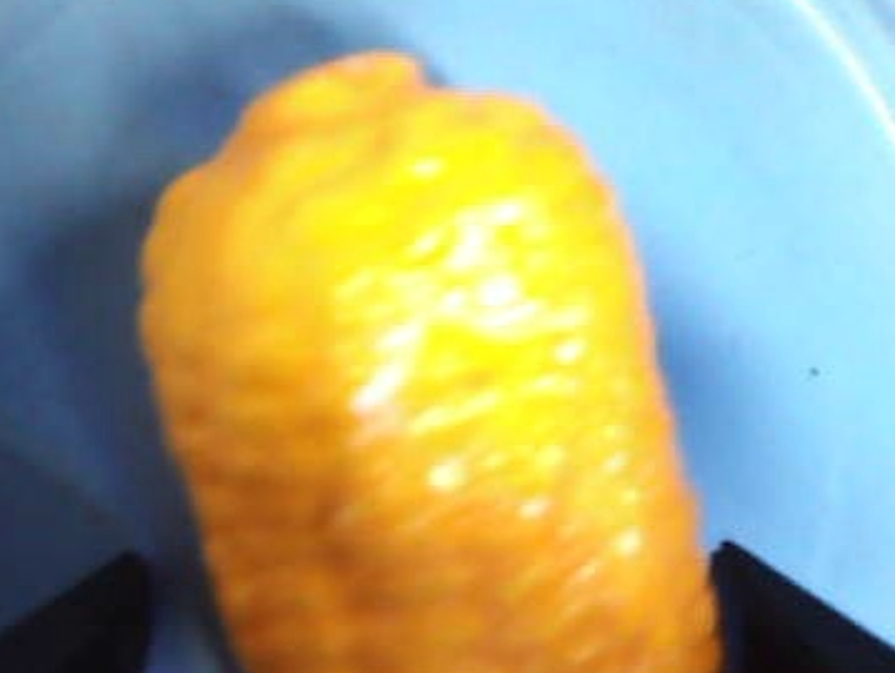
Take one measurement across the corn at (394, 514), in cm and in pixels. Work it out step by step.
True span ≈ 4.4 cm
Opposite edges: (204, 558), (677, 450)
Apparent span = sqrt((677 - 204)^2 + (558 - 450)^2) = 485 px
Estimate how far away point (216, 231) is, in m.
0.095
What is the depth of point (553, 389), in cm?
9.6
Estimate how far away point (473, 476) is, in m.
0.093
